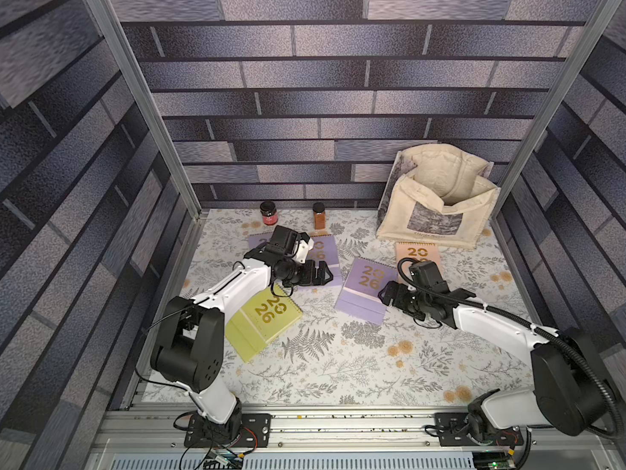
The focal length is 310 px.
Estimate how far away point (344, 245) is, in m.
1.126
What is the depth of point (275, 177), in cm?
116.0
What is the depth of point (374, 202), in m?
1.256
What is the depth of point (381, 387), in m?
0.823
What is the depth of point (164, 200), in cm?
105.1
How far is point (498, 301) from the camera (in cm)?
98.4
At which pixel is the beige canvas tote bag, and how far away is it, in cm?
(444, 194), 112.2 cm
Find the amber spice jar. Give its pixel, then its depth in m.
(318, 207), 1.107 m
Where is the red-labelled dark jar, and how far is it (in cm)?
(269, 213), 113.0 cm
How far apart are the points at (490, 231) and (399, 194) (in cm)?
44.0
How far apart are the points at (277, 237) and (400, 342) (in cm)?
47.8
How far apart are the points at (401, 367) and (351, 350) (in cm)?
14.3
